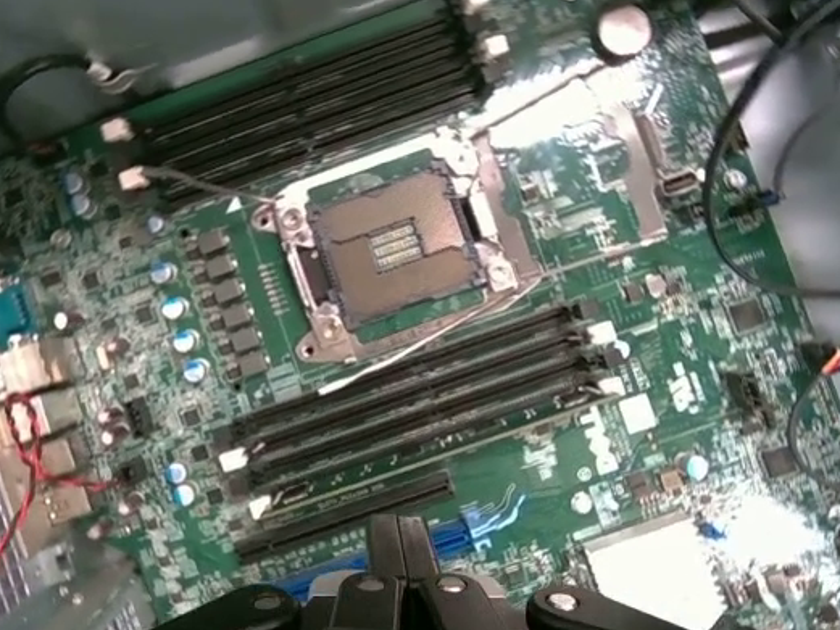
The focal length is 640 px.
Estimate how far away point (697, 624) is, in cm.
24.4
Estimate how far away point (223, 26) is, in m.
0.237
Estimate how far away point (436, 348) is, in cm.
25.3
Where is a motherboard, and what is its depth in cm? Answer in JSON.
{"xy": [392, 266], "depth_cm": 25.5}
